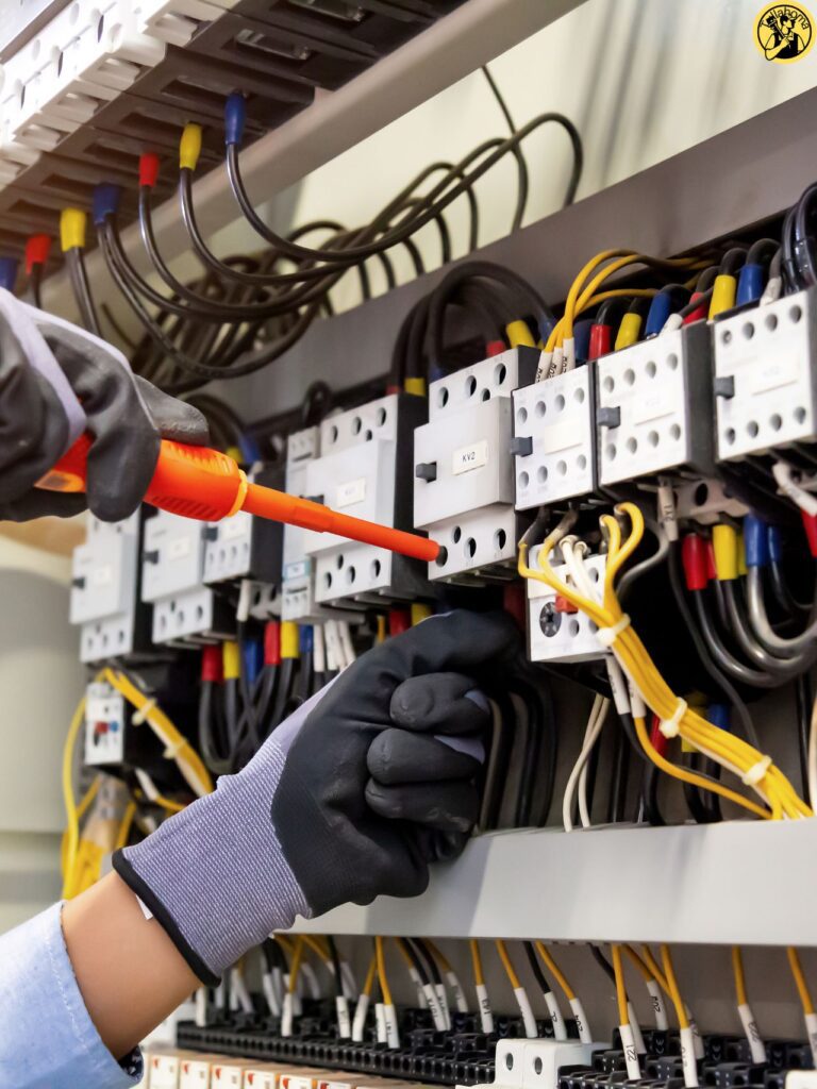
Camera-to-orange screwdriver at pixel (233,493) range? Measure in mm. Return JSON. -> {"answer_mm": 837}
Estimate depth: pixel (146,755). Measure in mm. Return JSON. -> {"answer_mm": 1153}
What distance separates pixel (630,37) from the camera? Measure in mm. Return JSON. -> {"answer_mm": 1111}
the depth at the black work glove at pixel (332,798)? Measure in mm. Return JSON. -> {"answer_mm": 864}
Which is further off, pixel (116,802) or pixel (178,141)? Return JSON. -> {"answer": "pixel (116,802)"}
